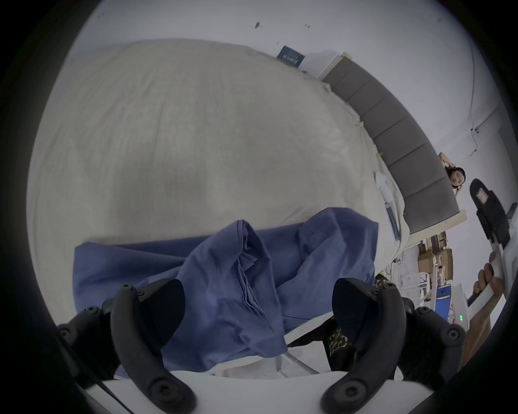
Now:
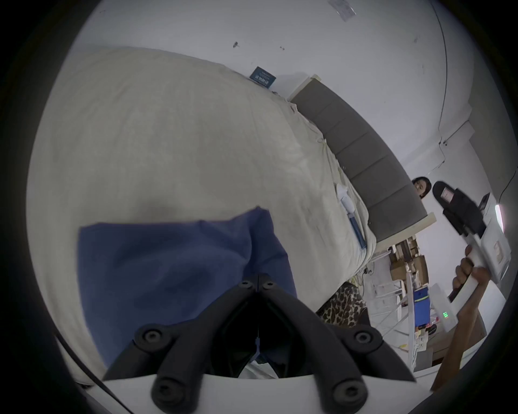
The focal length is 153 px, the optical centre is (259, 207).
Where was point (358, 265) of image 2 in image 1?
[391, 257]
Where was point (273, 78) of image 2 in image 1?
[302, 57]
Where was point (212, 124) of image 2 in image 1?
[254, 114]
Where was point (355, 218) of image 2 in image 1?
[391, 209]
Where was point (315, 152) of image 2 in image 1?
[354, 138]
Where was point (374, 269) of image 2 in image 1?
[403, 259]
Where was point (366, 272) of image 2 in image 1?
[395, 261]
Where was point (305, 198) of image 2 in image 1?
[348, 189]
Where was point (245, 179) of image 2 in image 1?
[294, 173]
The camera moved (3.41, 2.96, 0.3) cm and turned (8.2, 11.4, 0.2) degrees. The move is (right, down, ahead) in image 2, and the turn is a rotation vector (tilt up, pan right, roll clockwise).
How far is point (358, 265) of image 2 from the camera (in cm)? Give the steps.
In image 1: (391, 257)
Lens distortion: too large to triangulate
Depth ~ 43.9 cm
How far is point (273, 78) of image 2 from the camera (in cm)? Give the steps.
In image 1: (302, 57)
Lens distortion: too large to triangulate
Depth ~ 86.5 cm
